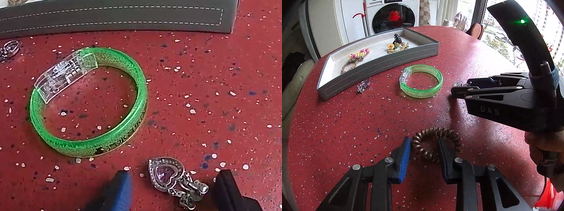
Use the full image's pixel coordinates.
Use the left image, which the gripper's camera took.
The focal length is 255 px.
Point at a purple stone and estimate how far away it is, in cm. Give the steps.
Location: (174, 179)
Endpoints: (148, 161), (201, 199)
Apparent span = √((201 − 148)² + (199 − 161)²) = 65 px
Physical span ≈ 3.4 cm
Depth = focal length × physical span ÷ apparent span = 255 × 3.4 ÷ 65 = 13.3 cm
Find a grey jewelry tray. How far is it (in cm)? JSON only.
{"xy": [97, 19], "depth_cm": 18.5}
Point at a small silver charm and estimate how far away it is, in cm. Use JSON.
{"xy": [3, 51], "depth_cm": 18.1}
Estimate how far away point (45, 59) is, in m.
0.181
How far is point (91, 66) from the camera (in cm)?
17.0
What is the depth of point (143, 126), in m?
0.149
